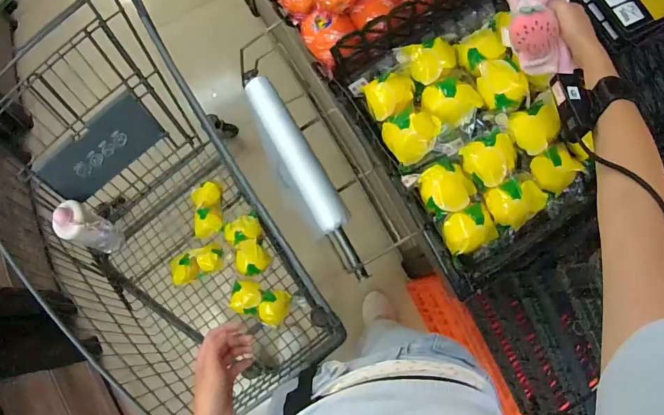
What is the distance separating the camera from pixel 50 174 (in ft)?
2.400

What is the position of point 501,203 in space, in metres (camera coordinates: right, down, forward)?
(0.219, -0.004, 0.523)

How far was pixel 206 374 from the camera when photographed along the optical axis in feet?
1.516

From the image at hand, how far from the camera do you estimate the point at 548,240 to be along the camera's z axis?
1.742 ft

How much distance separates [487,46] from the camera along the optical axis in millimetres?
541

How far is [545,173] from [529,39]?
17.7 centimetres

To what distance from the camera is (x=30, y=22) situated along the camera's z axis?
190.7cm

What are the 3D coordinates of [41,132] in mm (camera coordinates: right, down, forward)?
(-557, -139, 675)

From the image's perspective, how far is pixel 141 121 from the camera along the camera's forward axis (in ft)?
2.669

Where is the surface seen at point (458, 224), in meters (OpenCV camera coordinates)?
(0.158, 0.022, 0.518)

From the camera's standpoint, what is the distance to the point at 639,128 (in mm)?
327

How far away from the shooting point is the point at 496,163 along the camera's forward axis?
20.36 inches

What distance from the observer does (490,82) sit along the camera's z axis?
1.751 ft
